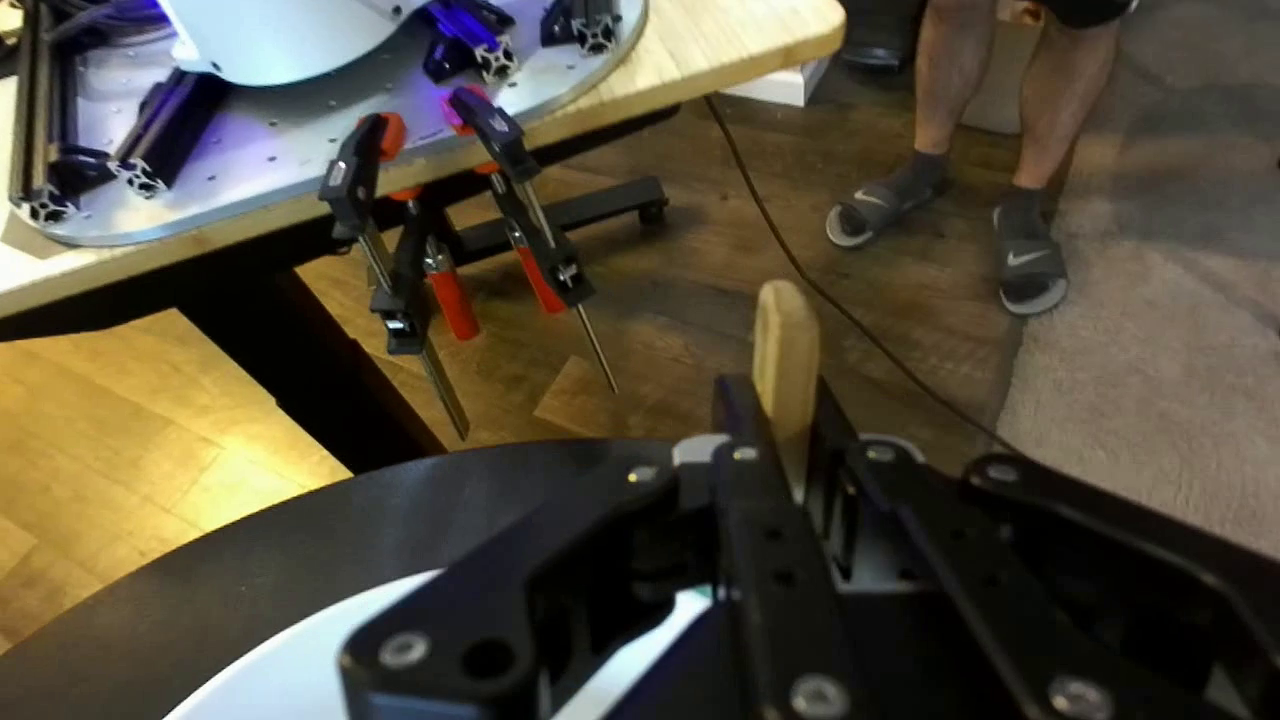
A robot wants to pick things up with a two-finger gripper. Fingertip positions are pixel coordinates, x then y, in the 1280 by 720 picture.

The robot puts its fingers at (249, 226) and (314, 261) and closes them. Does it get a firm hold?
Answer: No

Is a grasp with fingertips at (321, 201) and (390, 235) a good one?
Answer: Yes

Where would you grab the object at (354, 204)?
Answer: [[312, 216], [410, 192]]

